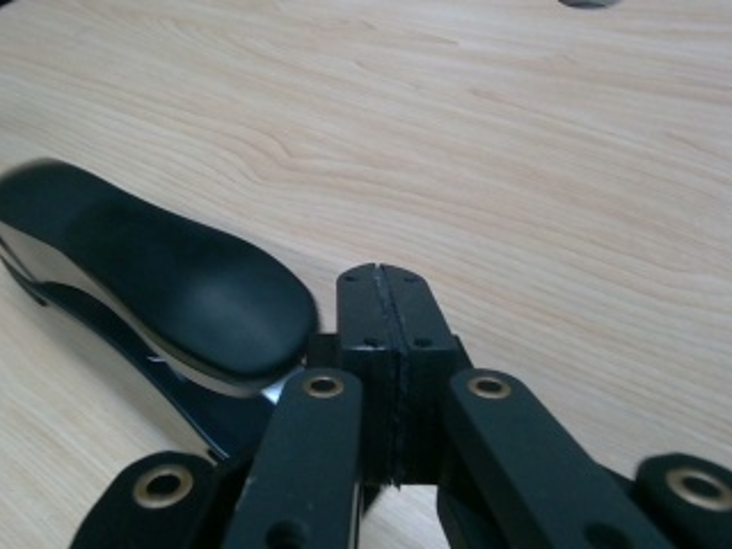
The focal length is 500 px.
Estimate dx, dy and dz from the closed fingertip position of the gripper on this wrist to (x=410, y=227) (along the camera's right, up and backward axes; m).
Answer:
(0.021, 0.031, -0.150)

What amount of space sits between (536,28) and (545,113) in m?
0.106

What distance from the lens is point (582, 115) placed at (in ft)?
1.008

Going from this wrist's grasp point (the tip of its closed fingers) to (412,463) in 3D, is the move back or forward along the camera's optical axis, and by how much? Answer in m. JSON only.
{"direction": "back", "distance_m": 0.035}

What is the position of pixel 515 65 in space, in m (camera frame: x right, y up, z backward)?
(0.103, 0.144, -0.348)

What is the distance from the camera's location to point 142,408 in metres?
0.210

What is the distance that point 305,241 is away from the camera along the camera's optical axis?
0.862 ft

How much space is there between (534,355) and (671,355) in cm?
5.3

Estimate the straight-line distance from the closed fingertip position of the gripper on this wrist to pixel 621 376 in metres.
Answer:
0.139

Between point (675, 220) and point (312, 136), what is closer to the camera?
point (675, 220)

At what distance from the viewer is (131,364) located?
22.4cm

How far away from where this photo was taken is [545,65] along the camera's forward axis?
34.4cm

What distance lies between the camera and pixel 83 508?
0.609ft

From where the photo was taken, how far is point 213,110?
347 millimetres

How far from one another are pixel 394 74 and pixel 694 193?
20.0 cm

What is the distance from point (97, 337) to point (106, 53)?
30.6 centimetres

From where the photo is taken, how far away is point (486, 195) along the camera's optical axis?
0.272 m

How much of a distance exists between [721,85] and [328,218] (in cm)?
25.5

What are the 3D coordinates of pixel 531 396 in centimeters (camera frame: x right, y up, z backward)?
(2.2, -1.6, -6.8)

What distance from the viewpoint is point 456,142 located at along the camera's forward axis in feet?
0.990

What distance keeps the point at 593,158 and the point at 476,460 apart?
263 millimetres

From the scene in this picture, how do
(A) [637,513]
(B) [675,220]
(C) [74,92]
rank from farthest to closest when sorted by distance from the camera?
1. (C) [74,92]
2. (B) [675,220]
3. (A) [637,513]

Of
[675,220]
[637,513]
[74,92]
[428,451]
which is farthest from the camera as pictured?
[74,92]

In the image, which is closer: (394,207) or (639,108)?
(394,207)

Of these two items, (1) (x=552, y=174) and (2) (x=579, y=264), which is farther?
(1) (x=552, y=174)

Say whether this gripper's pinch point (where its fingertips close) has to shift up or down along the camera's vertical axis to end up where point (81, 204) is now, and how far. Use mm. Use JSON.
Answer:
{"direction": "up", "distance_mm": 29}

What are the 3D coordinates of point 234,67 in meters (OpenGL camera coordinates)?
(-0.103, 0.163, -0.383)
